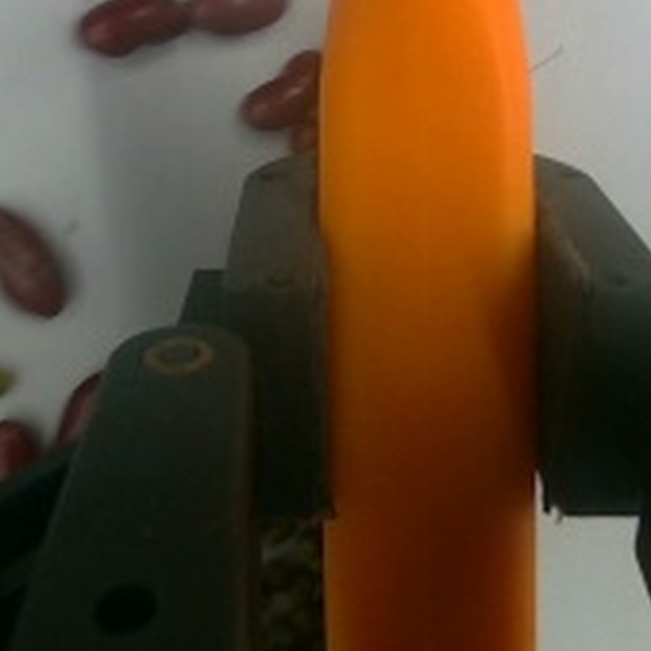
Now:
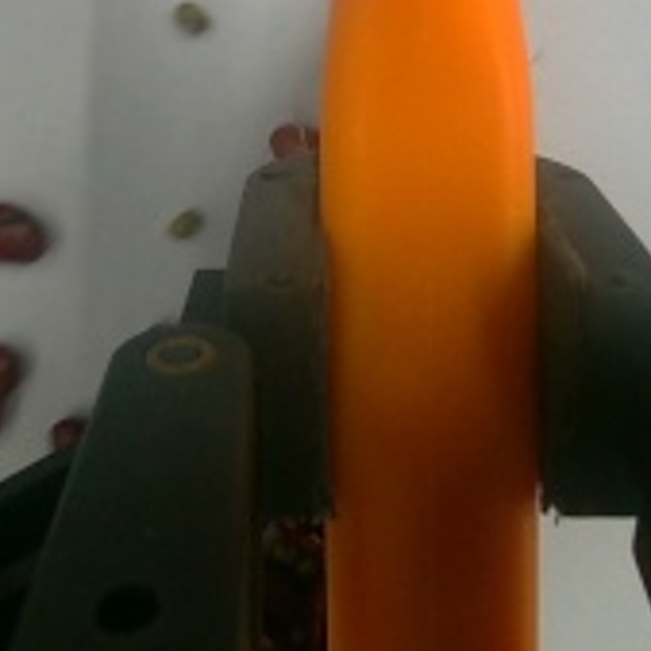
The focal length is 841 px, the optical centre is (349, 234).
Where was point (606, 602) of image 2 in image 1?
hidden
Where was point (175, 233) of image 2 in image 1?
out of view
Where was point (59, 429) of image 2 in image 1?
out of view
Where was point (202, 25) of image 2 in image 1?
out of view
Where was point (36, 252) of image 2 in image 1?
out of view
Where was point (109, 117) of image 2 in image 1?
out of view
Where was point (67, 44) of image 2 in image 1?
out of view
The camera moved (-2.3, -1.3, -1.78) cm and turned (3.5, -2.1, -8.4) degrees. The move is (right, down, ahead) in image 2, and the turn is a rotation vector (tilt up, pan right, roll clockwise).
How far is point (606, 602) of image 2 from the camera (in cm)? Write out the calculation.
In image 1: hidden, so can't triangulate
Estimated depth ~ 17.1 cm
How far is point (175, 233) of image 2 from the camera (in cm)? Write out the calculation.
In image 1: out of view, so can't triangulate
Estimated depth ~ 13.4 cm
